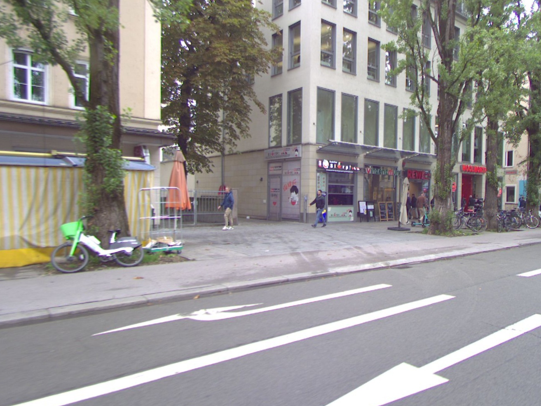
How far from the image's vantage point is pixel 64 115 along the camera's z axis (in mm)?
15336

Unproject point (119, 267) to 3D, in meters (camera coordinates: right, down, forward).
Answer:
(-3.14, 1.30, 8.91)

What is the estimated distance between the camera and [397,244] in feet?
42.7

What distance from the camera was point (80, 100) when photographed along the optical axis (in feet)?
29.8

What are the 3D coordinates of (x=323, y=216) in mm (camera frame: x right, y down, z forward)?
(2620, 619, 19805)

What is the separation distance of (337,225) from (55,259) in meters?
14.1

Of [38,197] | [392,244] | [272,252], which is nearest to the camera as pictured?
[38,197]

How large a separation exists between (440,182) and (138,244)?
13476 mm

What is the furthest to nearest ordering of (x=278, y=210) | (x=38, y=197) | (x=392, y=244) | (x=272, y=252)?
(x=278, y=210) > (x=392, y=244) > (x=272, y=252) > (x=38, y=197)

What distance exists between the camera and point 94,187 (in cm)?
932

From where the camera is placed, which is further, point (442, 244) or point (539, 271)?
point (442, 244)

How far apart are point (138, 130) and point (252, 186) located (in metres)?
12.0

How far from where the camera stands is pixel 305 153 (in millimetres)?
22153

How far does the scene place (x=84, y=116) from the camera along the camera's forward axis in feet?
29.6

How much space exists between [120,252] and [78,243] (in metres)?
0.87

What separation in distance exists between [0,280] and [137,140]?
28.2ft

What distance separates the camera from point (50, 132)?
13.8 metres

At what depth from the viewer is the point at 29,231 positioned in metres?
8.95

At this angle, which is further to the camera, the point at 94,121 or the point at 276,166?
the point at 276,166

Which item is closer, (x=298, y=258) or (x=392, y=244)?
(x=298, y=258)

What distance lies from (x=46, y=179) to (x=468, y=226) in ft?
58.3

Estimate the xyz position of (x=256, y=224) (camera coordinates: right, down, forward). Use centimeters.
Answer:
(-62, 101, 2019)

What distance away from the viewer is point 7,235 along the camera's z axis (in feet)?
28.4
